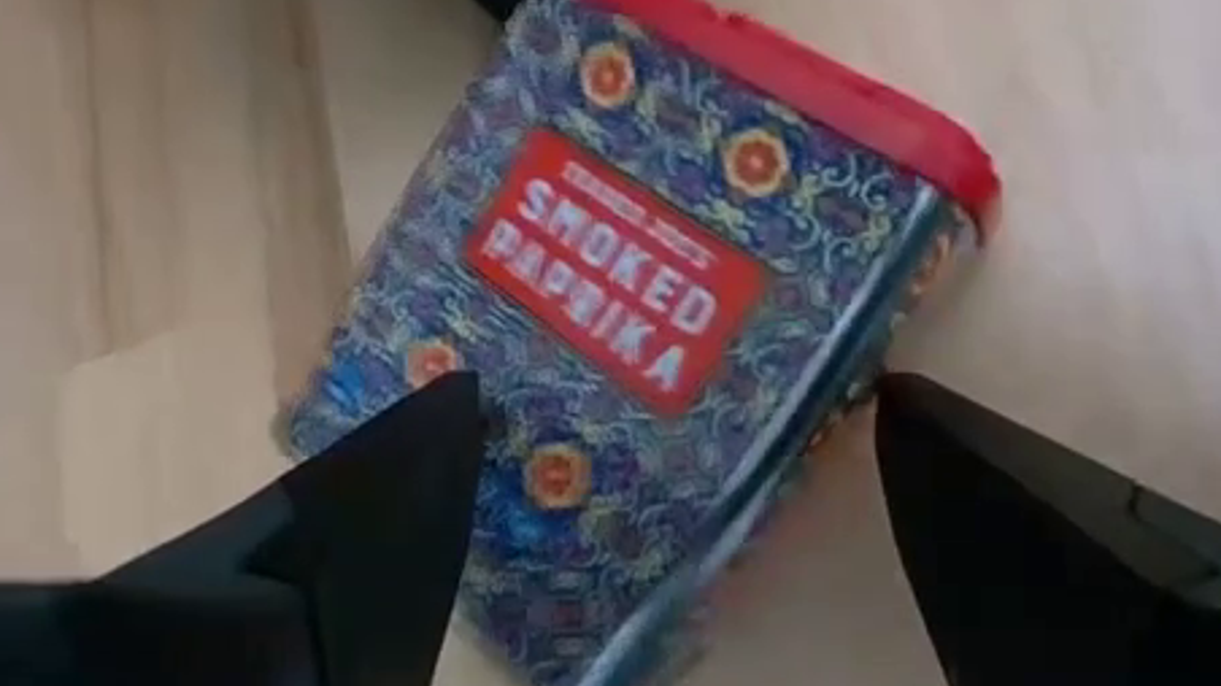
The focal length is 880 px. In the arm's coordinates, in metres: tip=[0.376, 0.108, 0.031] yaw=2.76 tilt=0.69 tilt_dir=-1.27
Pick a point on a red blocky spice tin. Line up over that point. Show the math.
Red blocky spice tin: pixel (684, 220)
Spot straight below the gripper: (679, 405)
Offset right in the picture ~ 0.003 m
Offset up in the picture ~ 0.022 m
Picture right, in the arm's axes = (cos(yaw), sin(yaw)) = (cos(2.76), sin(2.76)) = (-0.928, 0.372)
Picture up, in the arm's axes = (-sin(yaw), cos(yaw)) = (-0.372, -0.928)
Move = offset right * picture right + offset up * picture up = 0.003 * (-0.928, 0.372) + 0.022 * (-0.372, -0.928) = (-0.011, -0.019) m
Goal = tip + move = (0.376, 0.108) + (-0.011, -0.019) = (0.365, 0.089) m
Length of the move = sqrt((-0.011)**2 + (-0.019)**2) = 0.022 m
Lined up to begin with (within 0.02 m)? 0.022 >= 0.02, so no
